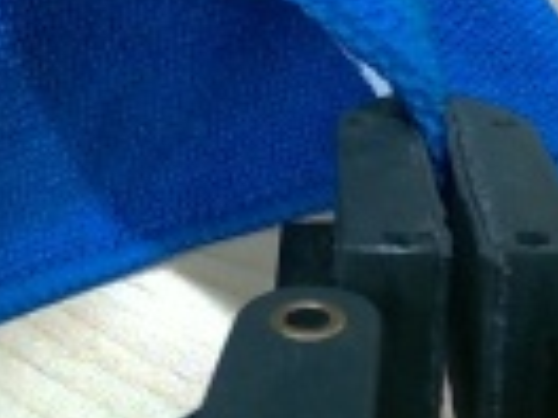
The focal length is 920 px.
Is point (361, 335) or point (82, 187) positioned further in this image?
point (82, 187)

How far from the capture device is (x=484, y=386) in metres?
0.078

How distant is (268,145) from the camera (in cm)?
16.2

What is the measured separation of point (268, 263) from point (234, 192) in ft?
0.047

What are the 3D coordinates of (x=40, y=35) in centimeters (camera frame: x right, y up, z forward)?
(-3.8, 2.8, 15.0)

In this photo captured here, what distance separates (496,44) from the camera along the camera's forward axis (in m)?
0.155

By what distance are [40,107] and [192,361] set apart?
49 millimetres

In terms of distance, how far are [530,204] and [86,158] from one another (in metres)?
0.097

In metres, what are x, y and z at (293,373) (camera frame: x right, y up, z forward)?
(0.001, -0.011, 0.066)

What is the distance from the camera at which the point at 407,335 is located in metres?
0.078

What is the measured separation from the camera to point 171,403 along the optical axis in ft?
0.494

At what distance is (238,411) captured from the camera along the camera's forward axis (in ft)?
0.205

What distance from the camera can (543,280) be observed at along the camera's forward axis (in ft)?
0.245

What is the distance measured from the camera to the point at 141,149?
0.532ft

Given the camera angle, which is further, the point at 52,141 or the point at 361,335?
the point at 52,141

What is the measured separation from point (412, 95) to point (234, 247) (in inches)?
2.57

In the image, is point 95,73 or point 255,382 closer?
point 255,382

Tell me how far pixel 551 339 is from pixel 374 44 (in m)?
0.042

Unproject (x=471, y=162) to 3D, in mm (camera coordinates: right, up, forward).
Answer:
(19, 5, 90)

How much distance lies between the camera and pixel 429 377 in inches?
3.10
